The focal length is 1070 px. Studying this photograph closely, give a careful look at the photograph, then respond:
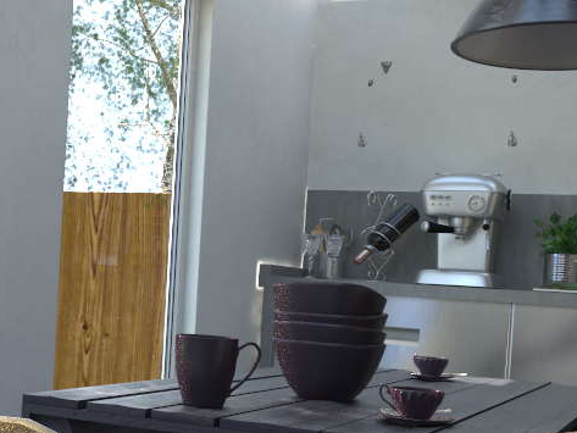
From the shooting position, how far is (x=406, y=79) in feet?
16.5

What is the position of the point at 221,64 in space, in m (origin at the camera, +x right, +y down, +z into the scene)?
(-0.26, -0.58, 4.17)

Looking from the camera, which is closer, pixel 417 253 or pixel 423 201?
pixel 423 201

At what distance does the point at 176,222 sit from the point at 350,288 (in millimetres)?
2200

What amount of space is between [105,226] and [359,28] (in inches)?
81.9

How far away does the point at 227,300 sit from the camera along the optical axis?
4284 millimetres

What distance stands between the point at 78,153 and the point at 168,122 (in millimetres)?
648

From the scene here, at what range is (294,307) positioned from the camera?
6.20 feet

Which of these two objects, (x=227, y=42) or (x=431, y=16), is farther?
(x=431, y=16)

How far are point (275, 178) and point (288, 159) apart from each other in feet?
0.62

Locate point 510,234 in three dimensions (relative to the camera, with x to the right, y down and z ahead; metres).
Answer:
(0.95, 0.09, 4.80)

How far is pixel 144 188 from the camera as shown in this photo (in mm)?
3752

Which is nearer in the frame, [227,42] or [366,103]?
[227,42]

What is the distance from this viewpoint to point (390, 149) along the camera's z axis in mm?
5029

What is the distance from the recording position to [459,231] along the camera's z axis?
4555 millimetres

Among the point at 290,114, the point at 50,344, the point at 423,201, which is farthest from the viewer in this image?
the point at 290,114

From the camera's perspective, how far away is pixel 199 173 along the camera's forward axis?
405 centimetres

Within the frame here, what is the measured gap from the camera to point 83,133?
336 cm

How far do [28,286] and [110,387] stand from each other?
118 cm

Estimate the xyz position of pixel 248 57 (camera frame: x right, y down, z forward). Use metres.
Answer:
(-0.16, -0.64, 4.42)

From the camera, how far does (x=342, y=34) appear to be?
16.9 ft

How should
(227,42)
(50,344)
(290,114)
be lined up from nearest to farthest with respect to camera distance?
1. (50,344)
2. (227,42)
3. (290,114)

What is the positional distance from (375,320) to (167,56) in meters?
2.22
